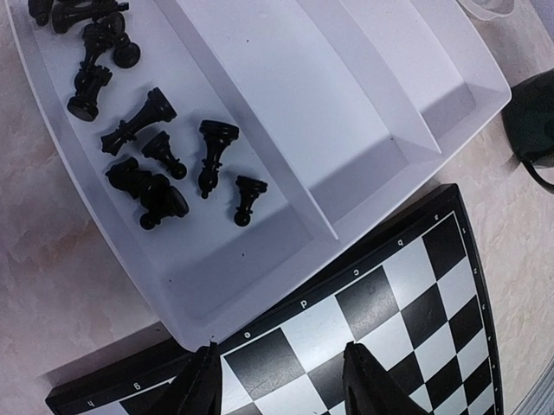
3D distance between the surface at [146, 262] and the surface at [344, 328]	4.2 in.
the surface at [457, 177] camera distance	7.7 in.
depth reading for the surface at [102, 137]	5.1 in.
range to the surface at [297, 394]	5.6 in.
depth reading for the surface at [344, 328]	5.9 in.
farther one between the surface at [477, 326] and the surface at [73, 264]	The surface at [477, 326].
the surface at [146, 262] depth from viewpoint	5.5 in.
